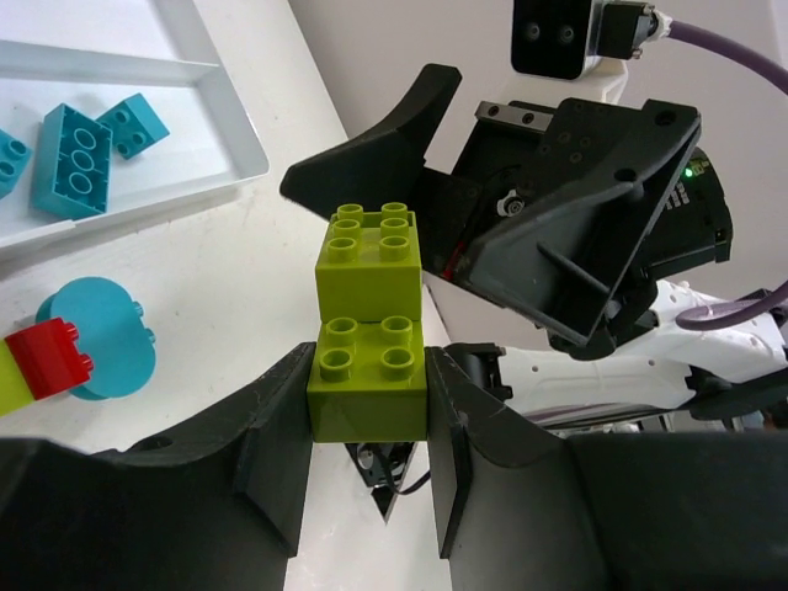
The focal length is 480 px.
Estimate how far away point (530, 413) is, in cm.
50.1
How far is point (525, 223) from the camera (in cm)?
15.4
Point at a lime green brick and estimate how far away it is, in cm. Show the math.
Location: (367, 271)
Edges: (318, 262), (420, 262)
Apparent size = 420 - 318 = 102 px
Real size ≈ 3.1 cm
Distance from the camera = focal length · real size / apparent size = 480 · 3.1 / 102 = 14.6 cm
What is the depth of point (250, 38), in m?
0.545
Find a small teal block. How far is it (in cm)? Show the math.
Location: (102, 310)
Edges: (73, 281), (127, 394)
Apparent size = √((127 - 73)² + (394 - 281)²) = 125 px
Real size ≈ 6.2 cm
Distance from the camera = focal length · real size / apparent size = 480 · 6.2 / 125 = 23.8 cm
